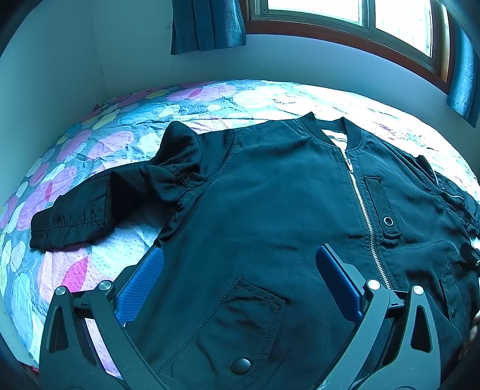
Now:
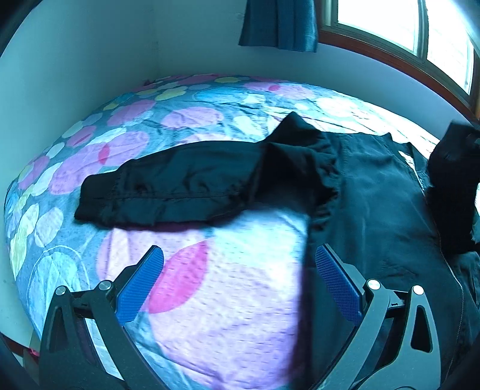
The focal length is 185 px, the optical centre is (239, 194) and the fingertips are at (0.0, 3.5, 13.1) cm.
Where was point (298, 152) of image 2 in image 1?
[135, 171]
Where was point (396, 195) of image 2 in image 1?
[296, 188]
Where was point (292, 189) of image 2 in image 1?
[150, 206]
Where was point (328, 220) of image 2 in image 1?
[169, 235]
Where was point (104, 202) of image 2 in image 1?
[42, 233]
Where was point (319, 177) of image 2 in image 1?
[158, 192]
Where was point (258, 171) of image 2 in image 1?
[107, 197]
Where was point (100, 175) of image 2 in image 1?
[41, 212]
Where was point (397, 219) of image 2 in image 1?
[284, 221]
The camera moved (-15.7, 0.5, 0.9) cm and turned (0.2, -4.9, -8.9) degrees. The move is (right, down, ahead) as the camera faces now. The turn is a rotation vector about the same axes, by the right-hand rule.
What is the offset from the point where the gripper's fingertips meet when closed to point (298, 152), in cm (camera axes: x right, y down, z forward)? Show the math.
Same point in image 1: (135, 171)
Lens distortion: too large to triangulate
Depth by eye ≈ 18.3 cm
Right of the camera ≈ 6.2 cm
Down from the camera ≈ -4.5 cm
Offset = (right, down, depth) − fingertips = (6.2, -4.5, 18.3) − (0.0, 3.5, 13.1) = (6.2, -8.0, 5.2) cm
Between the fingers? no
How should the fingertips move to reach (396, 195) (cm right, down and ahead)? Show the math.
Same point in image 1: (296, 188)
Lens distortion: too large to triangulate
Depth by eye ≈ 21.7 cm
Right of the camera ≈ 25.2 cm
Down from the camera ≈ 0.1 cm
Offset = (right, down, depth) − fingertips = (25.2, 0.1, 21.7) − (0.0, 3.5, 13.1) = (25.2, -3.4, 8.6) cm
Between the fingers? no
